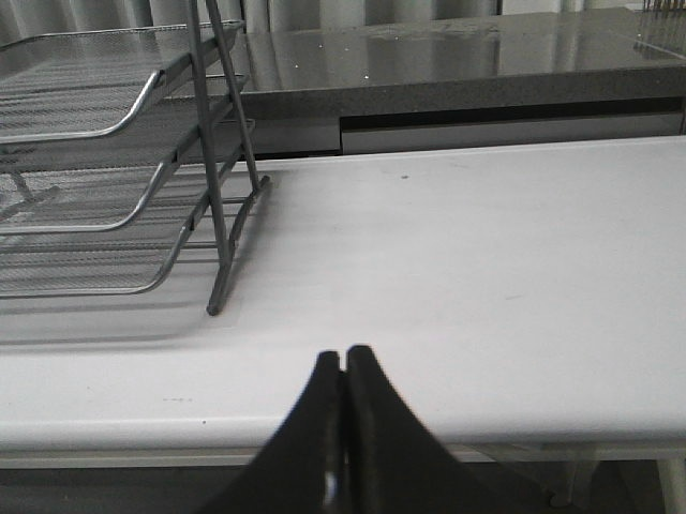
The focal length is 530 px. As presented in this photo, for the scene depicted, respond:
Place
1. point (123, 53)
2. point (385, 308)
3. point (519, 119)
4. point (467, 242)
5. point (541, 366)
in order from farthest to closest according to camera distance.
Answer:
point (519, 119)
point (123, 53)
point (467, 242)
point (385, 308)
point (541, 366)

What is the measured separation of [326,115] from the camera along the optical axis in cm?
72.4

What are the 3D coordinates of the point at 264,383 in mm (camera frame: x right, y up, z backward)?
(-53, -97, -369)

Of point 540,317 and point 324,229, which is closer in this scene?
point 540,317

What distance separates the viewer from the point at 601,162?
0.663 metres

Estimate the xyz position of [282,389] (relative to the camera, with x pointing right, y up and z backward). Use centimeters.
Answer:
(-3.9, -9.9, -36.3)

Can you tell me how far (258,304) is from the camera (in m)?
0.450

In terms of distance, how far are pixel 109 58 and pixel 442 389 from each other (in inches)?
20.22

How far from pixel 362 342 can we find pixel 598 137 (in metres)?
0.514

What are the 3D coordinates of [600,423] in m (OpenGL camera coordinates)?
(0.159, -0.109, -0.324)

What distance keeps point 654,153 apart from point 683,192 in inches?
4.59

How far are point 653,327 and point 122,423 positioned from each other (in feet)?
1.245

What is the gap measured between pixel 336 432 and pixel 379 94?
665 mm

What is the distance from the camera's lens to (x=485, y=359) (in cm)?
37.4

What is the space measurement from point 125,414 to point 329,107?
19.23 inches

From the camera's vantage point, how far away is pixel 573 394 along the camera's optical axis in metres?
0.341

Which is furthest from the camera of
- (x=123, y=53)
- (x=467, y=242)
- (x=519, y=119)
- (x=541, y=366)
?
(x=519, y=119)

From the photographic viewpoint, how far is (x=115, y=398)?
14.45 inches

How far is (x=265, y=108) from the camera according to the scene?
724 mm

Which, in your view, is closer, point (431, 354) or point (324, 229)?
point (431, 354)

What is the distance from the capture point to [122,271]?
492 mm

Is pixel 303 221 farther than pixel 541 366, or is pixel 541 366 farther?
pixel 303 221

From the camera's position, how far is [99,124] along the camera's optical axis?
1.219ft
